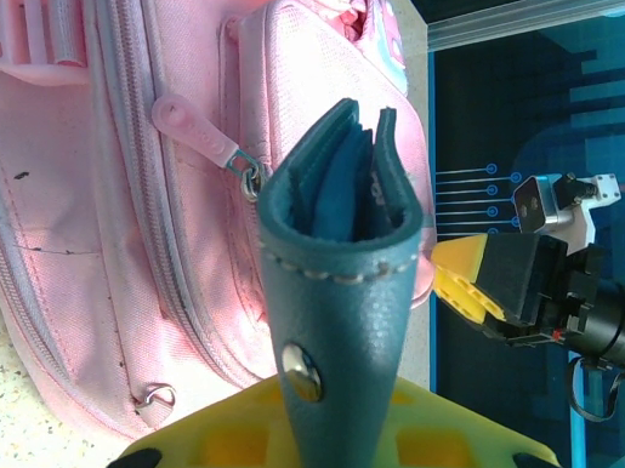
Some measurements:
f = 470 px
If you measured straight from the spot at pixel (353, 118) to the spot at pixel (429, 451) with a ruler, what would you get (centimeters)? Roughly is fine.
Close to 5 cm.
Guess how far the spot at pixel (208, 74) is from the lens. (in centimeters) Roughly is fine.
18 cm or so.
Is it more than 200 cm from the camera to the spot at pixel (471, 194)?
no
